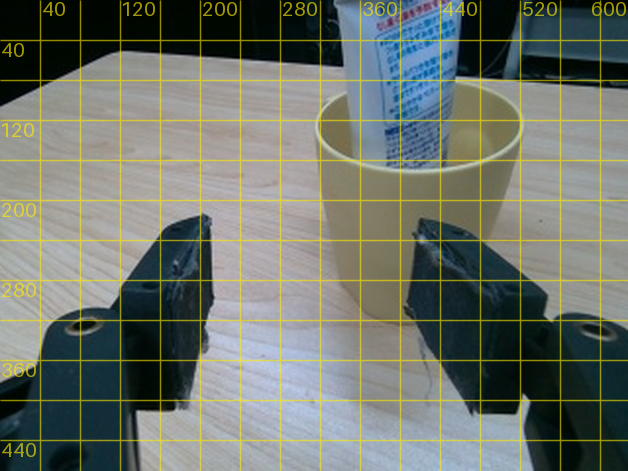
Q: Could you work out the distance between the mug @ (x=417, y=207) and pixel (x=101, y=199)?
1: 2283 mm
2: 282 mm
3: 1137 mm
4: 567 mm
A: 2: 282 mm
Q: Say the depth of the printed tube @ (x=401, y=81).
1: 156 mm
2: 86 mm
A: 1: 156 mm
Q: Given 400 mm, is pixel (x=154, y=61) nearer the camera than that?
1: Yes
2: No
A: 2: No
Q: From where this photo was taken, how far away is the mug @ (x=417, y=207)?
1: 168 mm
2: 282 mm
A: 1: 168 mm
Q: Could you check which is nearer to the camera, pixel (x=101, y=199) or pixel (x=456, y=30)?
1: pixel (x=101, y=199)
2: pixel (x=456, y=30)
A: 2: pixel (x=456, y=30)
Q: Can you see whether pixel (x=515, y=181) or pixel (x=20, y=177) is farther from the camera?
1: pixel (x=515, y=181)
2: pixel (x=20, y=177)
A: 2: pixel (x=20, y=177)
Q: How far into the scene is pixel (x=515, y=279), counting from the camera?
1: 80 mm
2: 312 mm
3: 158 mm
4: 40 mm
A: 1: 80 mm
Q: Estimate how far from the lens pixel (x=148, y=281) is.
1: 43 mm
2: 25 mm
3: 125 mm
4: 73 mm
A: 4: 73 mm
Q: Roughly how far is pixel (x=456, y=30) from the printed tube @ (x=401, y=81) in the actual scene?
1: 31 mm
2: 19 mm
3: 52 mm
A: 1: 31 mm
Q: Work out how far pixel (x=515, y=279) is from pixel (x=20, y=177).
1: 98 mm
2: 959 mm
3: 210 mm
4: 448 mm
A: 4: 448 mm
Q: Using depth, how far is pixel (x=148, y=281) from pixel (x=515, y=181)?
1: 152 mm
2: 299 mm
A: 2: 299 mm
